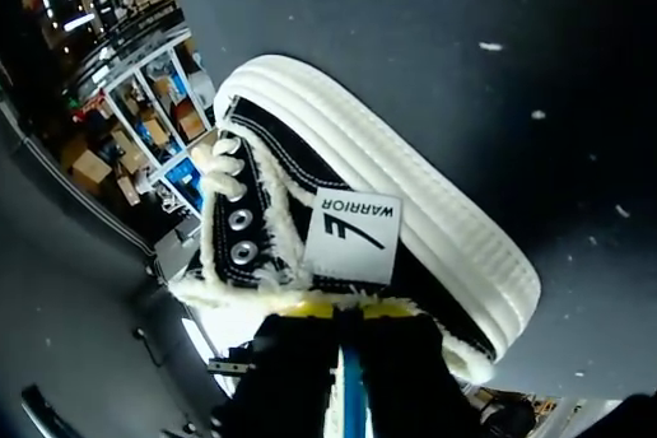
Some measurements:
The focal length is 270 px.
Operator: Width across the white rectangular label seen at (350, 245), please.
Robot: 36 mm
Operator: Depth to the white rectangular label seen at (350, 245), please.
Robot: 103 mm
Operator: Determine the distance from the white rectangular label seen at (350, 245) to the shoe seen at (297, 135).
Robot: 59 mm
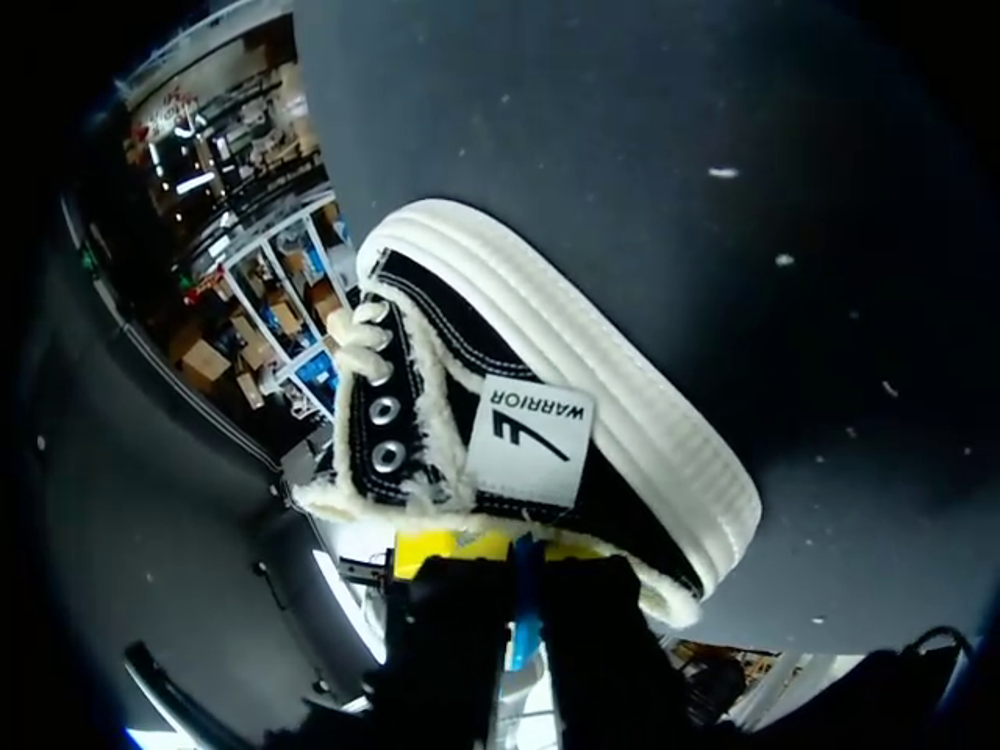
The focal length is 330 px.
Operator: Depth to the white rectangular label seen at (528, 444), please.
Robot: 93 mm
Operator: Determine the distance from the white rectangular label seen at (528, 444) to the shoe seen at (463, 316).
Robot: 54 mm
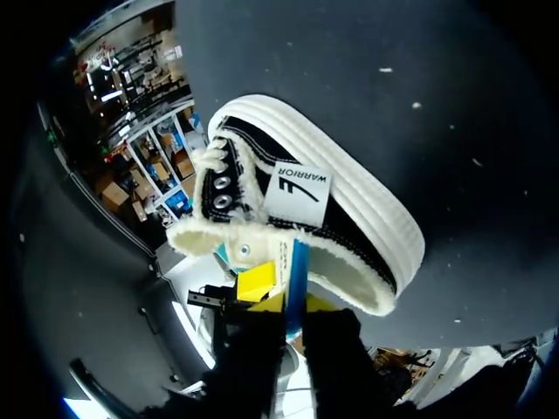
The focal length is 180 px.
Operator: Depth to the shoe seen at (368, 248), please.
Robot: 91 mm
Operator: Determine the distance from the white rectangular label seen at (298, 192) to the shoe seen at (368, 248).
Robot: 49 mm
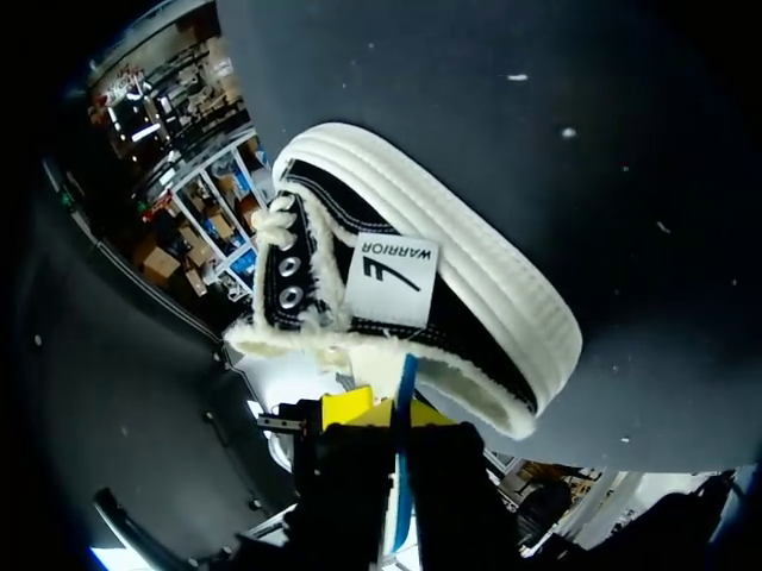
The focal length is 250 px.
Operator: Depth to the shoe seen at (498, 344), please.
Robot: 89 mm
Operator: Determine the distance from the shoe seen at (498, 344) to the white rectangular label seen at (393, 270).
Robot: 50 mm
